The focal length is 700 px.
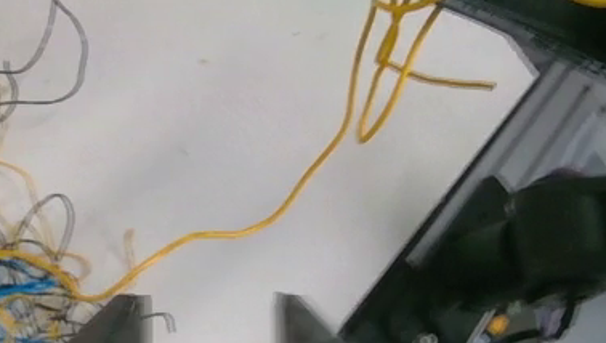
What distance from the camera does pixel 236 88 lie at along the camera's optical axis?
1.676ft

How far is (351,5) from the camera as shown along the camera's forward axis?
60.4cm

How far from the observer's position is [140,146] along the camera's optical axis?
45.2 cm

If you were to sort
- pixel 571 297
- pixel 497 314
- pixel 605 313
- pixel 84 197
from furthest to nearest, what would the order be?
1. pixel 605 313
2. pixel 497 314
3. pixel 571 297
4. pixel 84 197

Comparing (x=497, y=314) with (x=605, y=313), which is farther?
(x=605, y=313)

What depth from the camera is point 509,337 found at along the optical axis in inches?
21.42

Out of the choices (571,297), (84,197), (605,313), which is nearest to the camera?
(84,197)

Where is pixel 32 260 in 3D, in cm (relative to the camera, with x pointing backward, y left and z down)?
(-38.6, 15.7, 5.1)

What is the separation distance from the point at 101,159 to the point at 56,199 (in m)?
0.04

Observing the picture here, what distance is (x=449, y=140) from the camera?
2.030 ft

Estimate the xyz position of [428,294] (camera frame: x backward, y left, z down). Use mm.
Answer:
(-543, -95, 95)

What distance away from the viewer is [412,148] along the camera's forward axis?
0.59 m

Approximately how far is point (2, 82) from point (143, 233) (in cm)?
12.7

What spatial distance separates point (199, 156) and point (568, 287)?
0.26m

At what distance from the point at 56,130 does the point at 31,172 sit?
0.108ft

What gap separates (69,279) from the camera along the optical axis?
39.6cm

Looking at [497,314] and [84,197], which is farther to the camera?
[497,314]

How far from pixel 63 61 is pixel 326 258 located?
0.23 m

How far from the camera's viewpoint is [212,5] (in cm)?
52.3

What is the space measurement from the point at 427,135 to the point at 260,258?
205 millimetres

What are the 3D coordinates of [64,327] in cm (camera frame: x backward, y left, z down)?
(-38.6, 13.8, 9.1)

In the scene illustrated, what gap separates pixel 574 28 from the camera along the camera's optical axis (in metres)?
0.19
